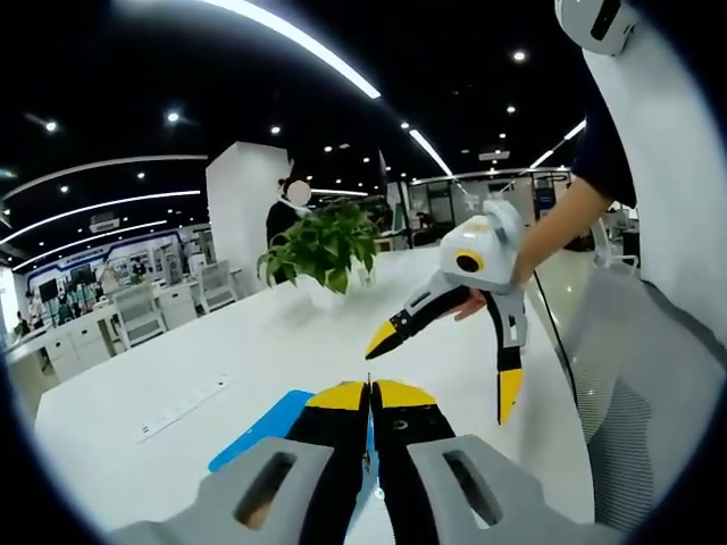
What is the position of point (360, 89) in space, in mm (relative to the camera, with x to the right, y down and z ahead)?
(-84, -2013, 2044)

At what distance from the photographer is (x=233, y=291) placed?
8.519ft

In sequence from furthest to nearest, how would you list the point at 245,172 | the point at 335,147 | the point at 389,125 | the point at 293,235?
1. the point at 335,147
2. the point at 389,125
3. the point at 245,172
4. the point at 293,235

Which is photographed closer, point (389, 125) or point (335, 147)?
point (389, 125)

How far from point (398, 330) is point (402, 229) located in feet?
6.133

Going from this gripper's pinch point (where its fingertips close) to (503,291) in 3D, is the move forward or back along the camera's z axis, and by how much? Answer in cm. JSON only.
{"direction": "forward", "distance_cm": 9.0}

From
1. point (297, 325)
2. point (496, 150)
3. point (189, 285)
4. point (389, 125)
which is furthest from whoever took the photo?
point (496, 150)

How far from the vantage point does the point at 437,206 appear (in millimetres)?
5399

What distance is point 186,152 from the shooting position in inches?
100.03

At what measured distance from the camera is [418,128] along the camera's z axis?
3.724 meters

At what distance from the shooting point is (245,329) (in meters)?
0.658

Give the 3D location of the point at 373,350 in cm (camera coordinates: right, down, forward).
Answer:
(0.5, 8.3, 25.3)

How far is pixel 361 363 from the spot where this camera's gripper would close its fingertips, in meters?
0.324

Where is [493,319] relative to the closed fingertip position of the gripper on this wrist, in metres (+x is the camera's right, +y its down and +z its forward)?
(0.122, -0.013, 0.099)

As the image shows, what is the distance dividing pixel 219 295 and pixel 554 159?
735.9 centimetres

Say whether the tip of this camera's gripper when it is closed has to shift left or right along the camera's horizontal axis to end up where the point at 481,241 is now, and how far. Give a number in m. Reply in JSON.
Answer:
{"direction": "right", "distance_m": 0.094}

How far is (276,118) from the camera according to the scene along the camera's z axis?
2719 millimetres

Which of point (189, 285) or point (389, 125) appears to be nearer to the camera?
point (189, 285)

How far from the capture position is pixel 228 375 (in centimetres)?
40.8

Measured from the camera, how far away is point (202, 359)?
47.7 centimetres

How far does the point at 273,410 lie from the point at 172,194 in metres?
5.374

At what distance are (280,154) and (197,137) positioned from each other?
141.5cm

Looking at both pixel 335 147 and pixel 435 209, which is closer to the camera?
pixel 335 147

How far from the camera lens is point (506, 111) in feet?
10.004

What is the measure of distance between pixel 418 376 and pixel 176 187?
17.604 ft

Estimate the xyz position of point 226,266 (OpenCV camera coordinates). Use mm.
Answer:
(-1706, -95, 2534)

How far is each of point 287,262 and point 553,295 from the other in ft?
9.612
